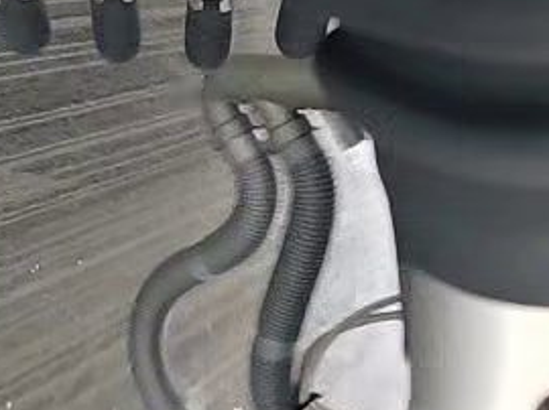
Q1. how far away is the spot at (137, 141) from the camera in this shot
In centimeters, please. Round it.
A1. 79 centimeters.

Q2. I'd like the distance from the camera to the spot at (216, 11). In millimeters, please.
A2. 167 millimeters.

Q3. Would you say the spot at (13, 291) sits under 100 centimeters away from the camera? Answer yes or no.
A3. Yes.

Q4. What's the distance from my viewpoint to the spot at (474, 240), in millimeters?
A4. 68 millimeters.

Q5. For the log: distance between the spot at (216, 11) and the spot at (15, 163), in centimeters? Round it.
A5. 57 centimeters.

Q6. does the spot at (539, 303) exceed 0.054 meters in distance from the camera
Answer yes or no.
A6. Yes.

